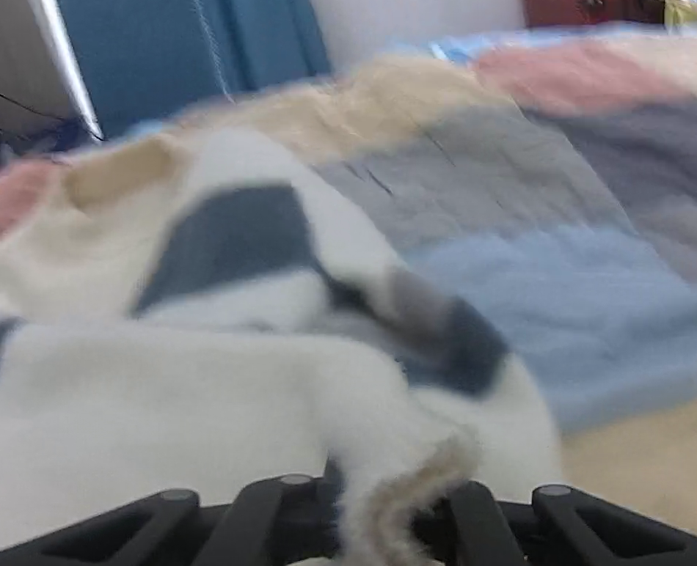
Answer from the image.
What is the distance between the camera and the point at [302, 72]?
From the viewpoint of this photo, the point at [302, 72] is 2.161 metres away.

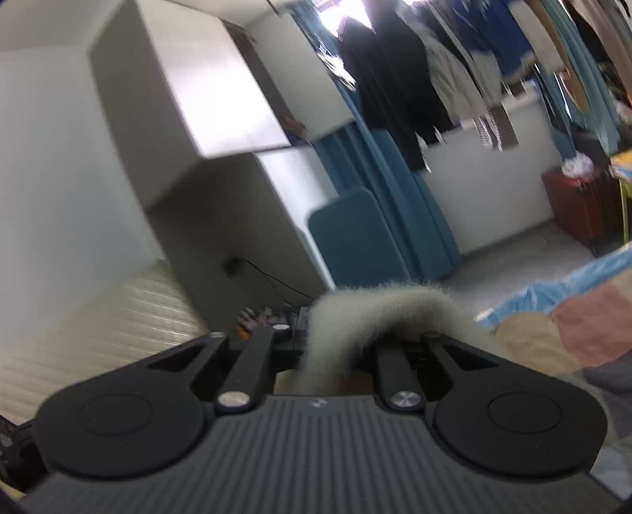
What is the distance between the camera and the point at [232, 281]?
From the viewpoint of this photo, the point at [232, 281] is 1.579 metres away.

